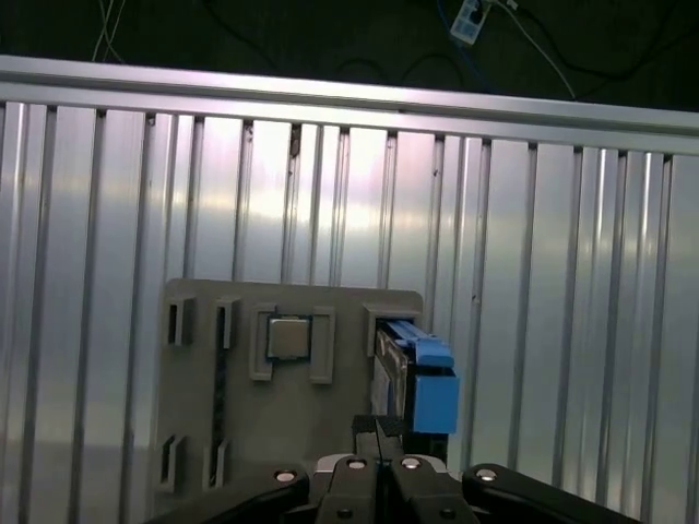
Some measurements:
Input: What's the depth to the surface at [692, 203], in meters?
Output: 0.370m
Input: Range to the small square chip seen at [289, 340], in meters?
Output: 0.337m
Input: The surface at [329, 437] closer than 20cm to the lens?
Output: no
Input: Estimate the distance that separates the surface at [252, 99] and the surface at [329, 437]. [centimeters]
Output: 28.2cm
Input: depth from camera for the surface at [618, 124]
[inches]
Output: 14.4in
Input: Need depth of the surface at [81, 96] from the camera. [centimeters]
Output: 34.9cm
